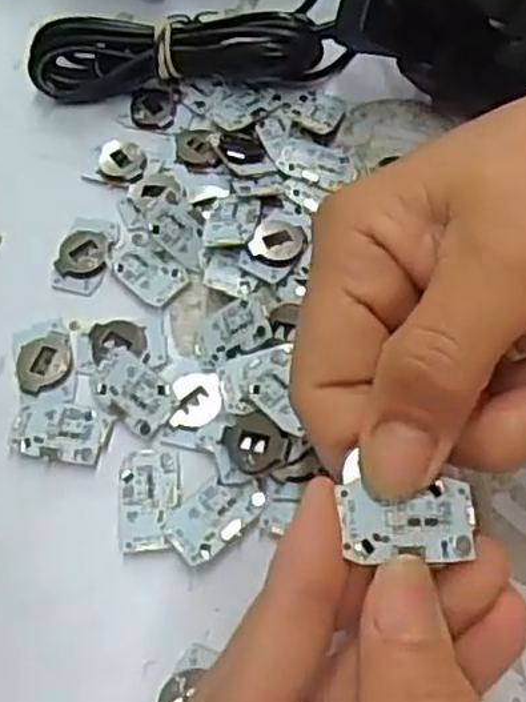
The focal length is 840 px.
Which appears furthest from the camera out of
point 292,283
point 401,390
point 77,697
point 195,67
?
point 195,67

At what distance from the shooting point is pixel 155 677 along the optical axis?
251mm

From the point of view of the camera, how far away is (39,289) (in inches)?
11.98

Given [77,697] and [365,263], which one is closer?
[365,263]

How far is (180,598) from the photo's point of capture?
0.259 meters

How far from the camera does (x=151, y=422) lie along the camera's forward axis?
276 mm

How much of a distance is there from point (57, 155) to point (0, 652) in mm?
176

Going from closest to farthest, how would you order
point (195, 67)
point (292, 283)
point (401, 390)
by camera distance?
point (401, 390), point (292, 283), point (195, 67)

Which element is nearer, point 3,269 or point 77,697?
point 77,697

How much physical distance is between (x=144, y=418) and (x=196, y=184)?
90mm

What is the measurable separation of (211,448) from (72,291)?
7.9 cm

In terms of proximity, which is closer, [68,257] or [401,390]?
[401,390]

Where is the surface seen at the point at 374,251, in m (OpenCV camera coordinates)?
(0.026, -0.024, 0.196)

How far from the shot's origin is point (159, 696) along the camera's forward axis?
0.806 feet

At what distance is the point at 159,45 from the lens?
0.315 metres

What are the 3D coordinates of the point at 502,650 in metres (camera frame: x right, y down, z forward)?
(0.051, 0.062, 0.186)

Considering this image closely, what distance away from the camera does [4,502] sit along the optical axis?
0.897 ft

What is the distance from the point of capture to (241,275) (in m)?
0.285

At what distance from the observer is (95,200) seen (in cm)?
31.8

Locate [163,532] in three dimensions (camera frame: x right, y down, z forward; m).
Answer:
(-0.029, 0.052, 0.262)

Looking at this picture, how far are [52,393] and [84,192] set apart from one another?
8.1cm

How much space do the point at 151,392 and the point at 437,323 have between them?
0.124 metres

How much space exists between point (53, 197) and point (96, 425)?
0.315 ft
